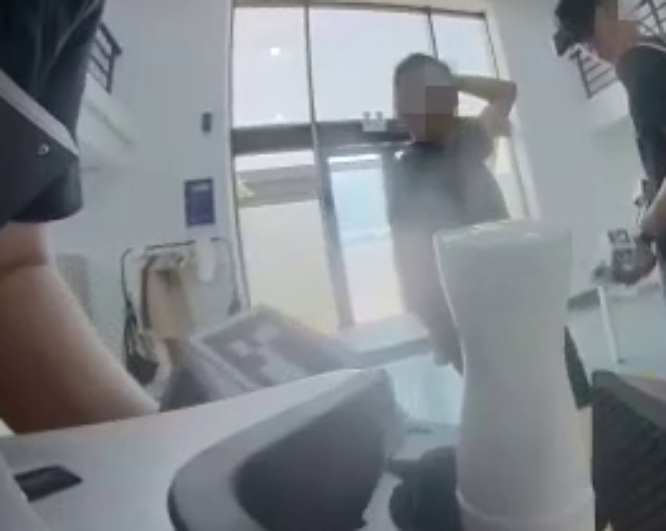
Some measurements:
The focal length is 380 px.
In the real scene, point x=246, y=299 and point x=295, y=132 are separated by 2.3 m, point to point.
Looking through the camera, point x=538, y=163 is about 5.3 m away.
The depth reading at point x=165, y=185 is 4.9 m.
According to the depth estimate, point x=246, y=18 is 5.3 m from the camera.
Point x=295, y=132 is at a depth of 5.4 m.
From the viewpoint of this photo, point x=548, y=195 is 5.3 m away.
